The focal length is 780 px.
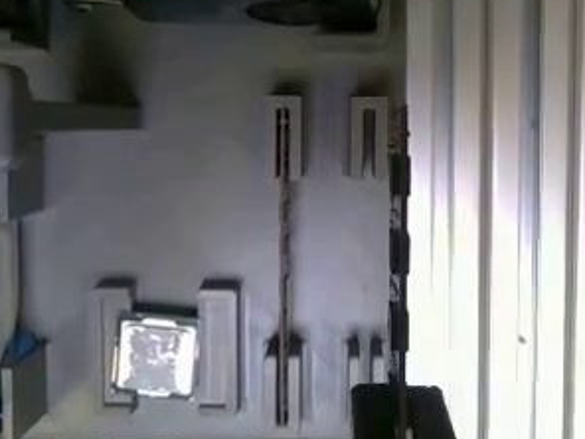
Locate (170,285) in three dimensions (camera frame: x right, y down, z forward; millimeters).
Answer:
(-53, 29, 354)

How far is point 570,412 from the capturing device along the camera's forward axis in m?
0.361

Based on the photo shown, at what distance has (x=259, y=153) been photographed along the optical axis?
0.344 m

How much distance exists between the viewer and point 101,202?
351mm

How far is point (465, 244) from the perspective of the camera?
1.152ft

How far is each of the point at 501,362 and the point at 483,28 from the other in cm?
15.2

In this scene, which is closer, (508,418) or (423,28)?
(423,28)

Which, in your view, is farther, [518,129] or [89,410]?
[89,410]

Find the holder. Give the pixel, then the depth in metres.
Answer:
(204,180), 0.347 metres

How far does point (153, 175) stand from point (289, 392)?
11.3 cm

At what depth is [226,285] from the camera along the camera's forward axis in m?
0.352

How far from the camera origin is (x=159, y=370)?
34.8 cm

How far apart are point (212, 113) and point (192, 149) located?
0.059 ft

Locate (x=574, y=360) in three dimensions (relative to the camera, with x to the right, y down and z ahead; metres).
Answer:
(0.130, 0.065, 0.357)

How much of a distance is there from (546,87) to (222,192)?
0.496 ft

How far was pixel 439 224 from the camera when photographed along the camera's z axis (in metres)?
0.350

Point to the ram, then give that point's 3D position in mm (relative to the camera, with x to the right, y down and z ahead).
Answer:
(285,262), at (-3, 18, 348)

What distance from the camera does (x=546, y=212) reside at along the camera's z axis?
0.347 m
